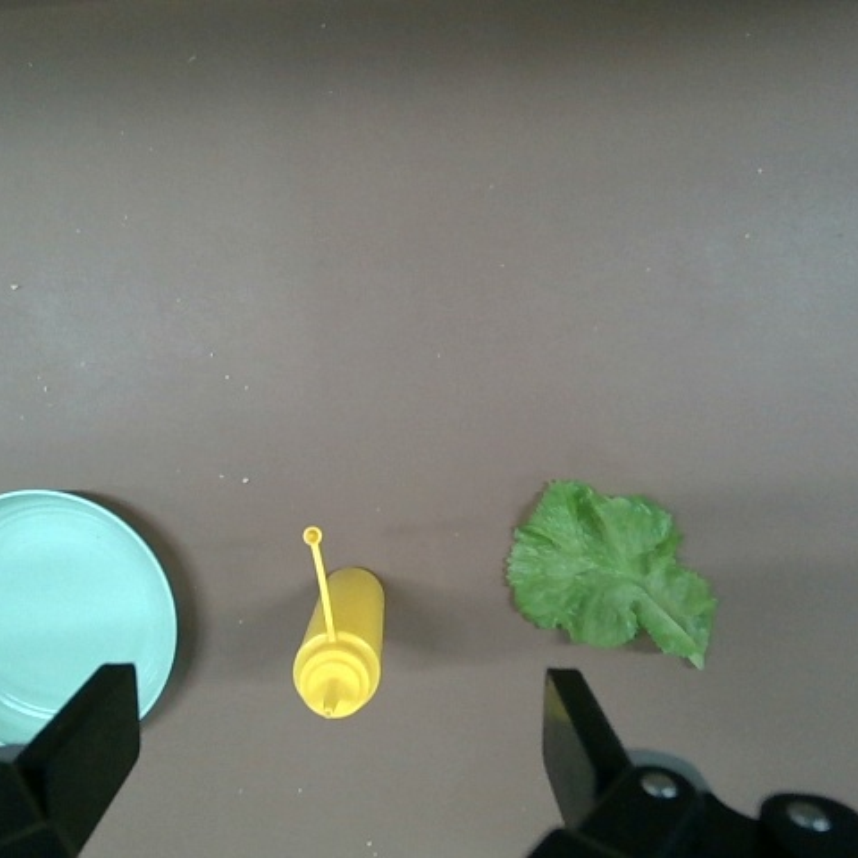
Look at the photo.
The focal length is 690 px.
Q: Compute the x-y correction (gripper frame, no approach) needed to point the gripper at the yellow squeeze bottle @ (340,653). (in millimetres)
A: left: 16mm, then down: 81mm
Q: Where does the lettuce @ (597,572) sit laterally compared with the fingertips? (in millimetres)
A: right: 160mm
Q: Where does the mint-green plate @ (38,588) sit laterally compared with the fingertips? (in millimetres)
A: left: 255mm
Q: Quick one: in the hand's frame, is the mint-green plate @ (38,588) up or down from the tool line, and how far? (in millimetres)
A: down: 100mm
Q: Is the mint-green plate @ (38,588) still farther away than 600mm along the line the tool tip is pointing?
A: no
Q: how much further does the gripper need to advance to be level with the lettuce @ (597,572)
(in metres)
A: around 0.322m
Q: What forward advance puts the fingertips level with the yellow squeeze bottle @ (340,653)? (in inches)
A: around 7.7in
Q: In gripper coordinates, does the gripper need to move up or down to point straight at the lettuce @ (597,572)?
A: down
